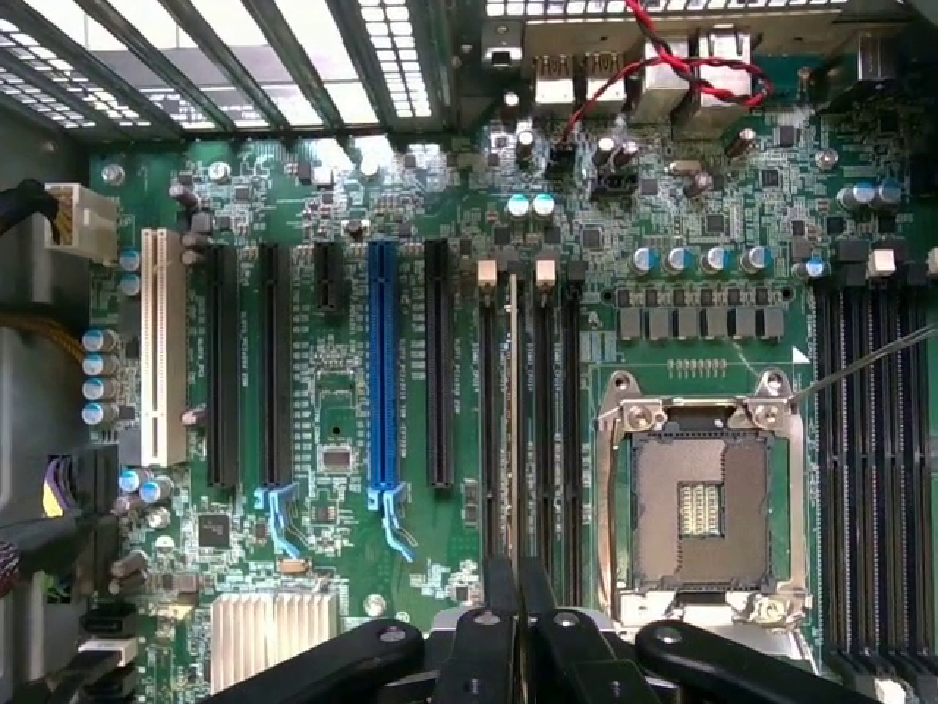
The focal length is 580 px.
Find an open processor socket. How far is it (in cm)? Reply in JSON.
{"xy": [702, 506], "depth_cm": 21.3}
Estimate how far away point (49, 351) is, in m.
0.208
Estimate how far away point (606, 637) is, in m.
0.106
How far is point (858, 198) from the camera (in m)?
0.205
